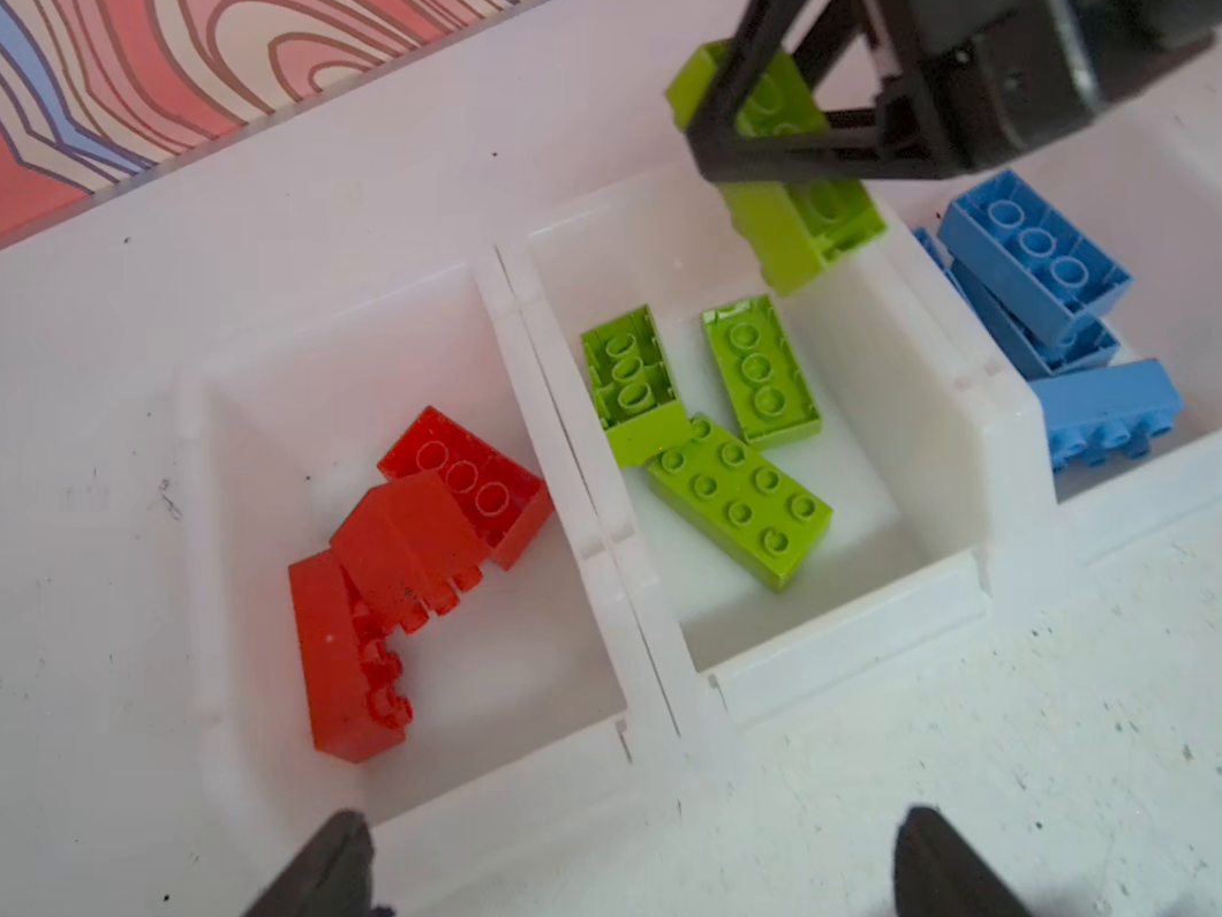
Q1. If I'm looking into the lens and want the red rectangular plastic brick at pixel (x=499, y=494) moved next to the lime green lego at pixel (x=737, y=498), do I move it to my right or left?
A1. Left.

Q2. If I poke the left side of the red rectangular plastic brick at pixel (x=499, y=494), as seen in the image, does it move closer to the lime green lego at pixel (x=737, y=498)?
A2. Yes.

